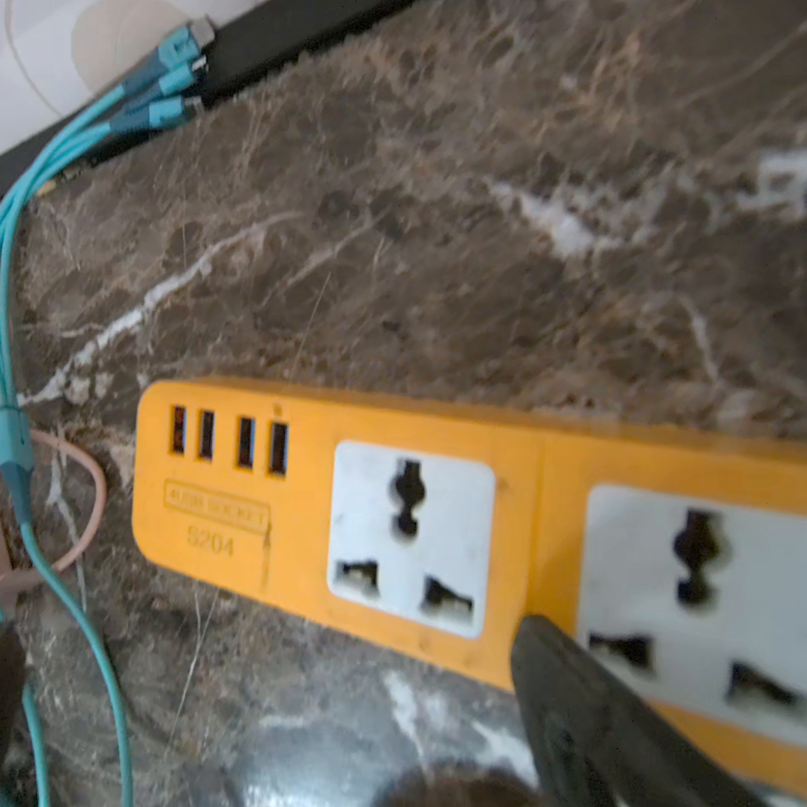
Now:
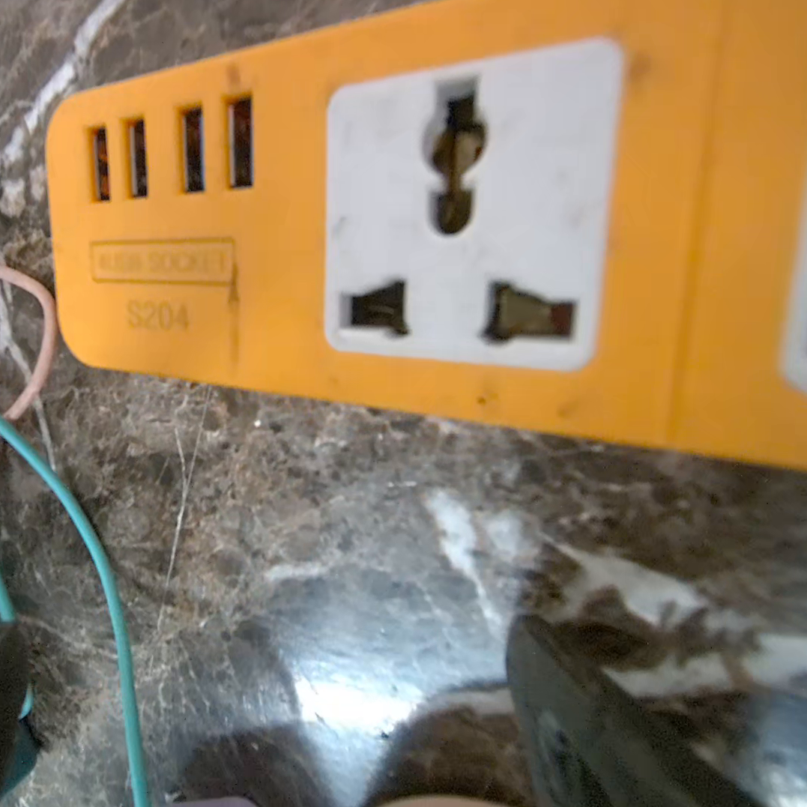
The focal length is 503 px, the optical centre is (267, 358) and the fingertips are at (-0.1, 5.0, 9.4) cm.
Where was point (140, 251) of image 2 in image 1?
[202, 495]
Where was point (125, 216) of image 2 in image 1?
[193, 470]
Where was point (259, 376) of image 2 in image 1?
[280, 598]
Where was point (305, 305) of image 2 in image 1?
[315, 561]
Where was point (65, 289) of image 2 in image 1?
[140, 506]
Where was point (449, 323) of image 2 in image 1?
[403, 595]
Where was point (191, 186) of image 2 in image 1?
[242, 462]
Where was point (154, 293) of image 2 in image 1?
[210, 526]
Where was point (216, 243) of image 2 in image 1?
[258, 506]
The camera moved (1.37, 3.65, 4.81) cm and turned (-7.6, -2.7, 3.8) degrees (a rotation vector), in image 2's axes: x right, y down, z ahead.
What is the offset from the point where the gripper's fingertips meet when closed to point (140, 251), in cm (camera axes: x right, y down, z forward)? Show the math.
Match in image 1: (202, 495)
Lens distortion: small, but non-square pixels can throw off triangulation
Depth ≈ 9.3 cm
Right of the camera ≈ -2.3 cm
Down from the camera ≈ -1.8 cm
From the fingertips = (right, down, depth) - fingertips = (-2.3, -1.8, 9.3) - (-0.1, 5.0, 9.4) = (-2.2, -6.8, -0.1) cm
Between the fingers? no
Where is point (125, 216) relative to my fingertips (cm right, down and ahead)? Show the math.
Match in image 1: (193, 470)
Lens distortion: small, but non-square pixels can throw off triangulation
Depth ≈ 9.3 cm
Right of the camera = (x - centre x) × depth / focal length = (125 - 267) × 9.3 / 503 = -2.6 cm
Down from the camera = (y - centre y) × depth / focal length = (216 - 358) × 9.3 / 503 = -2.6 cm
From the fingertips = (right, down, depth) - fingertips = (-2.6, -2.6, 9.3) - (-0.1, 5.0, 9.4) = (-2.5, -7.6, -0.1) cm
Between the fingers? no
